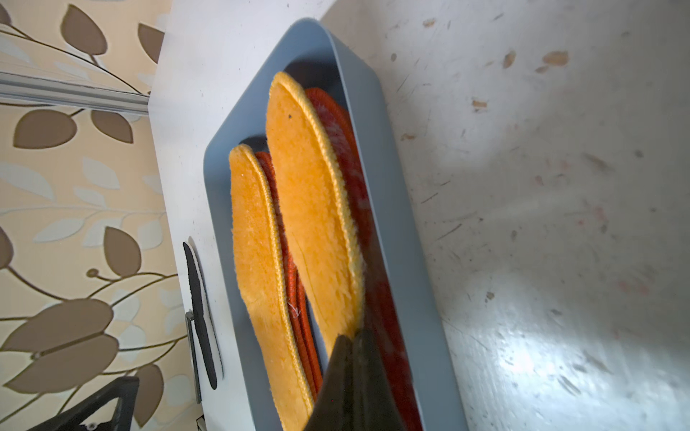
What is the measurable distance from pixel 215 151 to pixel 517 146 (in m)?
0.215

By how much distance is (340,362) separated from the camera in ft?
0.255

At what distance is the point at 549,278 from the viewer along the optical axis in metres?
0.091

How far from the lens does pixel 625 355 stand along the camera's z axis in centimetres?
8.0

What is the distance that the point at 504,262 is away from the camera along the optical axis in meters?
0.101

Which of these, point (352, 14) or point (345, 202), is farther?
point (352, 14)

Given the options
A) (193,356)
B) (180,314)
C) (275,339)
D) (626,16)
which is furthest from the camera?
(180,314)

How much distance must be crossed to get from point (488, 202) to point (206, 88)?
0.326 m

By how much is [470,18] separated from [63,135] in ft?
2.619

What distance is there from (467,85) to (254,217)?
155 millimetres

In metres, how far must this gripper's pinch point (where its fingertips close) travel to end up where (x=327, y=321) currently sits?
0.014

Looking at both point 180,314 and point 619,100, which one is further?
point 180,314

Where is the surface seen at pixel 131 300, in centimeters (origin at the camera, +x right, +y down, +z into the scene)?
(-49.5, 18.8, 54.5)

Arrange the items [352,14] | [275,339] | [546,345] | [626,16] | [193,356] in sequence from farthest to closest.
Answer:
[193,356] > [275,339] > [352,14] > [546,345] > [626,16]

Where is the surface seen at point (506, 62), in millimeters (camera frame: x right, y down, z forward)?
(60, -53, 93)

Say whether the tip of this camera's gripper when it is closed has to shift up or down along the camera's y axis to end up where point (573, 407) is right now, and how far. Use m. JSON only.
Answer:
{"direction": "down", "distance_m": 0.019}

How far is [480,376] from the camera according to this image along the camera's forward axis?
0.369 ft

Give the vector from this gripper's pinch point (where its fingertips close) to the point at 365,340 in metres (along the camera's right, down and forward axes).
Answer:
(0.005, -0.007, -0.009)

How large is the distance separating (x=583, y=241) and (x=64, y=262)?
2.560 feet

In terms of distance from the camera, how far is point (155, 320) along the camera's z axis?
22.31 inches

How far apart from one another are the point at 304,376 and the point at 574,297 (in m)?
0.163

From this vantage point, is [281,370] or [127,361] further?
[127,361]

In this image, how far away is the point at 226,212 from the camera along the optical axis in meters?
0.227

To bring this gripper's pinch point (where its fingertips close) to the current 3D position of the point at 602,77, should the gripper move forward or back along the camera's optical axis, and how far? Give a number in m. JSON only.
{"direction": "back", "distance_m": 0.018}

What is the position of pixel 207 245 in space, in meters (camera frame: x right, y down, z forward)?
(-0.206, 0.047, 0.348)

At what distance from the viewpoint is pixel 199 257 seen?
1.249ft

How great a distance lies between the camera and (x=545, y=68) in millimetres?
86
